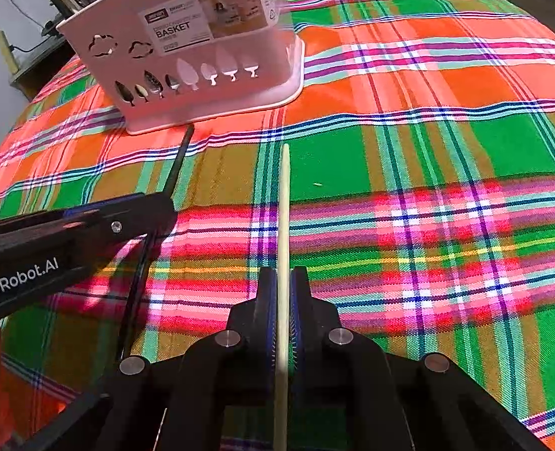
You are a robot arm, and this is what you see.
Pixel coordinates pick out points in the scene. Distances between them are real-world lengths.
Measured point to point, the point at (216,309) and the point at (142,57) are 15.8 centimeters apart.
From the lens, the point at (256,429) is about 10.0 centimeters away.
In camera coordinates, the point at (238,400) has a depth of 7.0 centimeters.
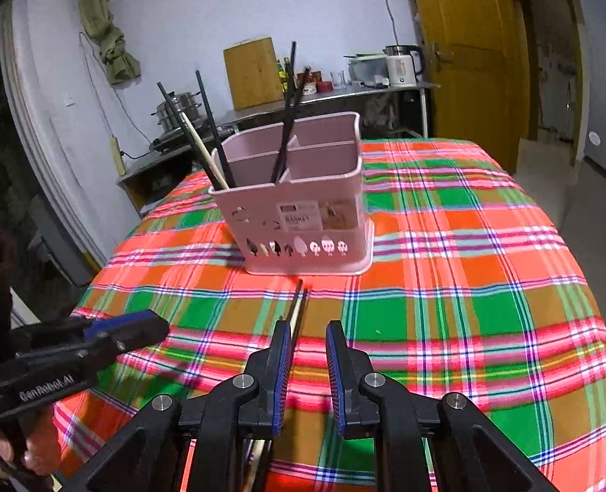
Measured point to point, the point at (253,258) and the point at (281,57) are 160.6 centimeters apart.
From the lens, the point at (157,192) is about 145.0 centimeters away.
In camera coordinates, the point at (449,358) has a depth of 17.3 centimeters.
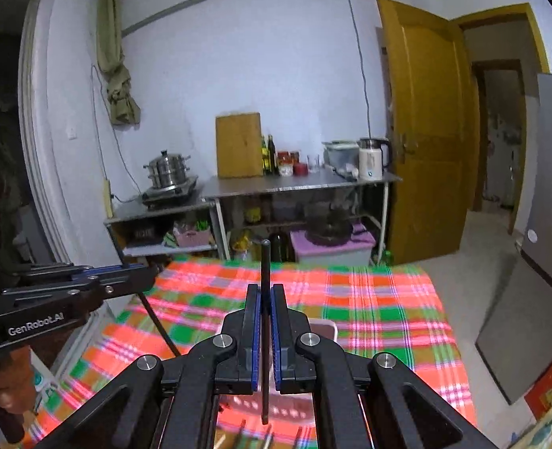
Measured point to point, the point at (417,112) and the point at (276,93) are 96.6 centimeters apart.
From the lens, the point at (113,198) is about 133.1 centimeters away.
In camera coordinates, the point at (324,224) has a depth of 159.6 centimeters.
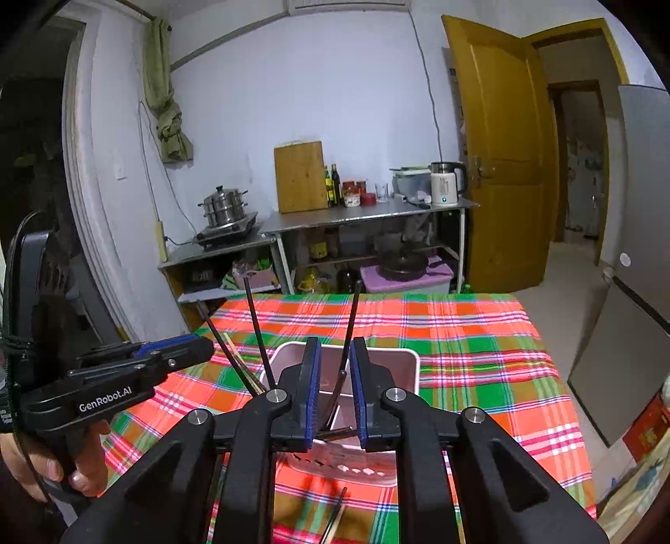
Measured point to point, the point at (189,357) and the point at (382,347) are 32.9 centimeters apart.
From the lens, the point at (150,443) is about 27.5 centimeters away.
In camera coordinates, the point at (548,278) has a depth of 167.9 centimeters.
